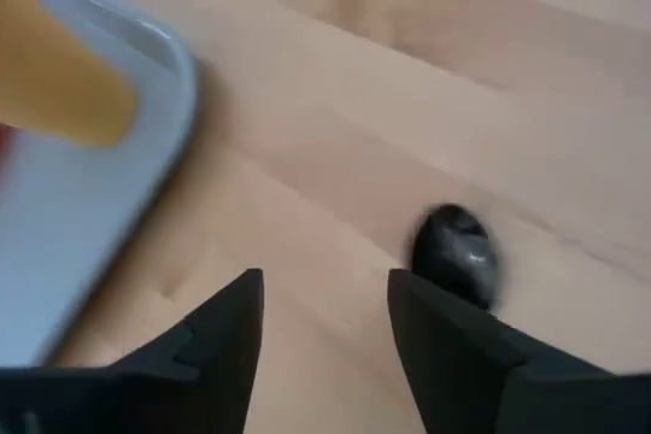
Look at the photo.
Prompt: The cup - right of the hand or not?
Response: no

Prompt: How much reach is still needed along the approach axis to get level with the cup? Answer in centimeters.
Response: about 10 cm

